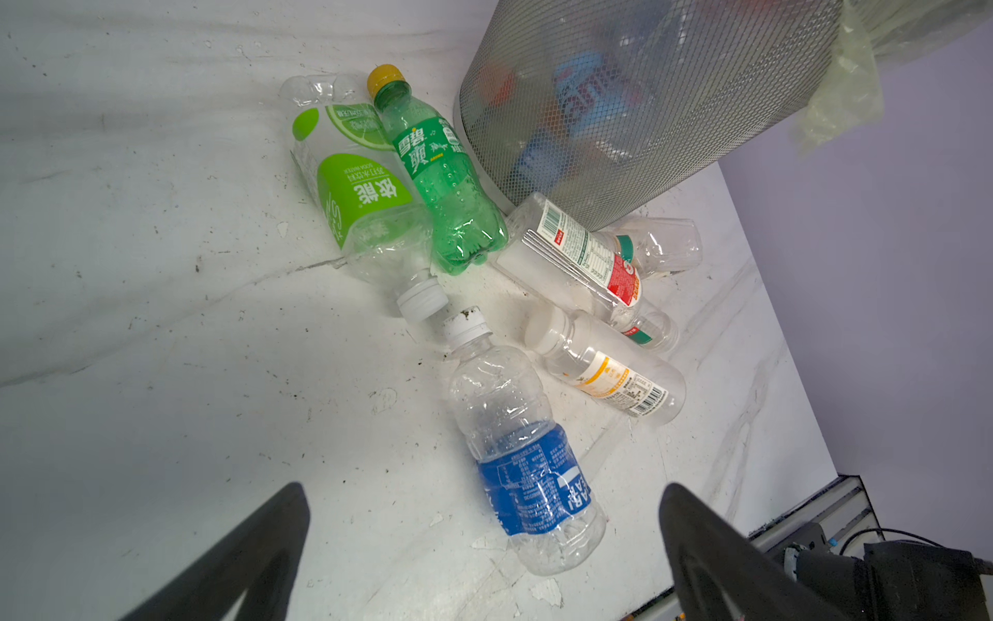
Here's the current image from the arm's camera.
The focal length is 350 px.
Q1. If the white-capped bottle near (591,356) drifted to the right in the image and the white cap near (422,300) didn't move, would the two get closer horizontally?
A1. No.

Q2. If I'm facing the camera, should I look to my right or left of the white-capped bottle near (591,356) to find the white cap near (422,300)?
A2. Right.

